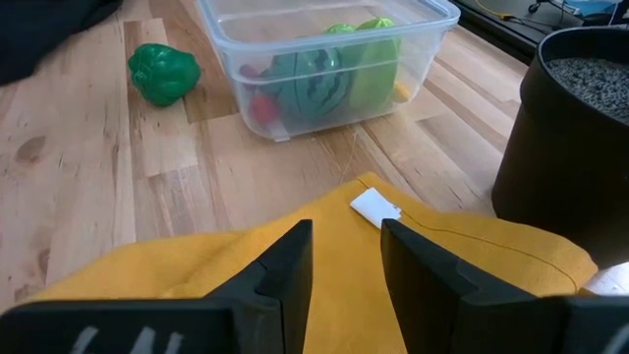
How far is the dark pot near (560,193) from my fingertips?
119 millimeters
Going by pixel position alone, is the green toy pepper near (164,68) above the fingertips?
Yes
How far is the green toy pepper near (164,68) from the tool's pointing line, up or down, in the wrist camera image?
Up: 48 millimeters
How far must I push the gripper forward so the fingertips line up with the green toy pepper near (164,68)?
168 millimeters
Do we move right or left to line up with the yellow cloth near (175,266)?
Left
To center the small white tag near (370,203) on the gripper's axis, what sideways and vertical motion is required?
Right: 20 millimeters; down: 25 millimeters
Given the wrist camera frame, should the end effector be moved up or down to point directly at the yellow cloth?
Down
